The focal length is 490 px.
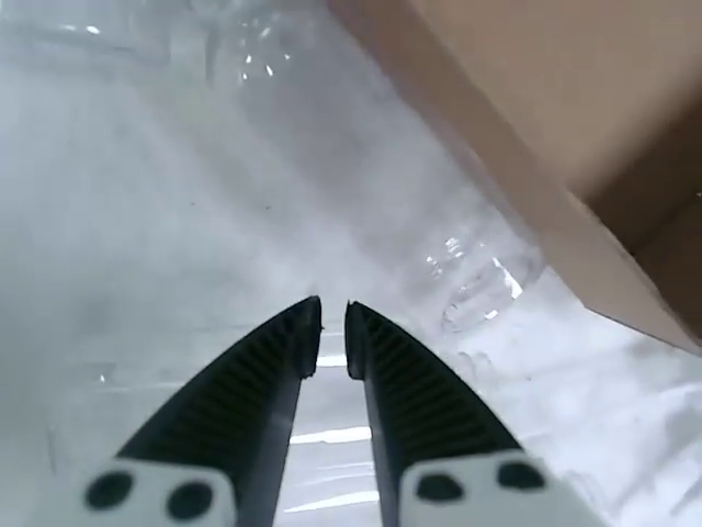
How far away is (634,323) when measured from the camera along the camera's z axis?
13.3cm

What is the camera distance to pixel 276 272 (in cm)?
15.5

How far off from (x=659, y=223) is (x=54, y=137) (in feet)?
0.63

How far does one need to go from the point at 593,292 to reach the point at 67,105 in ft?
0.53

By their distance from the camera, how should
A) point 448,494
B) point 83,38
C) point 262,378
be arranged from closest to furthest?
point 448,494 < point 262,378 < point 83,38

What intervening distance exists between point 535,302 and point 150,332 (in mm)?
124

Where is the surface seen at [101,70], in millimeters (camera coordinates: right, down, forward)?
(-75, -56, 143)

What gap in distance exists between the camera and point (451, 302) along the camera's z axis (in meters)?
0.16

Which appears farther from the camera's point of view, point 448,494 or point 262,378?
point 262,378

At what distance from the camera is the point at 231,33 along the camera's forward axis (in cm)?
14.5

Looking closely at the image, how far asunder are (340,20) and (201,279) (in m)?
0.09

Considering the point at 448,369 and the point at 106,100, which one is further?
the point at 106,100

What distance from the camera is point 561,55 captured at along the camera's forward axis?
15.5 centimetres

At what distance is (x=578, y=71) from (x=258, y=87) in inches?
3.92

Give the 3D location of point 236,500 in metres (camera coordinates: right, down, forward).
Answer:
(-0.018, 0.035, 0.074)

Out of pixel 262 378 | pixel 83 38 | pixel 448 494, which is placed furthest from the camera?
pixel 83 38

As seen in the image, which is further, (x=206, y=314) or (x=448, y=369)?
(x=206, y=314)

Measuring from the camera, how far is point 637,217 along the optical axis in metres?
0.16

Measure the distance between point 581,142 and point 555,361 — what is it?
0.07 m

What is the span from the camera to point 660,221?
16.5 cm

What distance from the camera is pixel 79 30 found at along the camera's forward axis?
0.14m

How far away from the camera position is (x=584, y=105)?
157 mm

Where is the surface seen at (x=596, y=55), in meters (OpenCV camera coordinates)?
(0.074, -0.065, 0.156)
